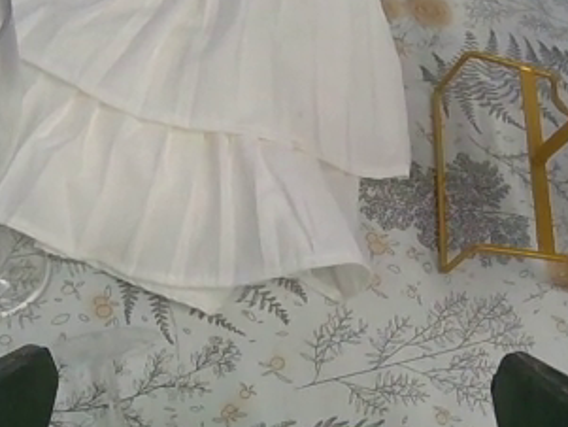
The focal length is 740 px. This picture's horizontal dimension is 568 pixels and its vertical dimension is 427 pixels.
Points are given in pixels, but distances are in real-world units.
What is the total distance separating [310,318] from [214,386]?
0.075 m

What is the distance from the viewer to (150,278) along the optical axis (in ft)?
1.383

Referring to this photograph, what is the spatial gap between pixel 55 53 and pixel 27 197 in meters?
0.091

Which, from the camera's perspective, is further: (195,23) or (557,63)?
(557,63)

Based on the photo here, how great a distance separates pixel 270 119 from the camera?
452 mm

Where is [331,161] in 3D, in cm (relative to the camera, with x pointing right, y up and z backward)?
(3.0, 3.2, -47.0)

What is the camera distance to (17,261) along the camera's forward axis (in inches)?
16.56

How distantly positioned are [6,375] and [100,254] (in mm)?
303

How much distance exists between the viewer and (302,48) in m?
0.491

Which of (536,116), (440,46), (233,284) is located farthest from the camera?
(440,46)

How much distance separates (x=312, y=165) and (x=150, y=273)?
0.384 feet

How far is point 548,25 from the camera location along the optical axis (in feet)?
2.087

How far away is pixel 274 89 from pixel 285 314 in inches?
5.49

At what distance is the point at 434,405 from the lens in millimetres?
444

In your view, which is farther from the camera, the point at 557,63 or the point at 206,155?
the point at 557,63

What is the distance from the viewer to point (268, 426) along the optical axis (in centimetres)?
41.3

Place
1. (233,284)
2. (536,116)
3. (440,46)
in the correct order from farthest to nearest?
(440,46)
(536,116)
(233,284)

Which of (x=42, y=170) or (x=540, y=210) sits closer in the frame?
(x=42, y=170)

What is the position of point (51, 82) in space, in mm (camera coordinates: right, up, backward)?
(-138, 77, -443)

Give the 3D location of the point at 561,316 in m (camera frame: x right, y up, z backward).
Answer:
(0.190, -0.071, -0.498)

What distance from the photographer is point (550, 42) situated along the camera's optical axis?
62.7 centimetres

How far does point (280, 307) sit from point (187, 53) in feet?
0.547

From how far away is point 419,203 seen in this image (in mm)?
514
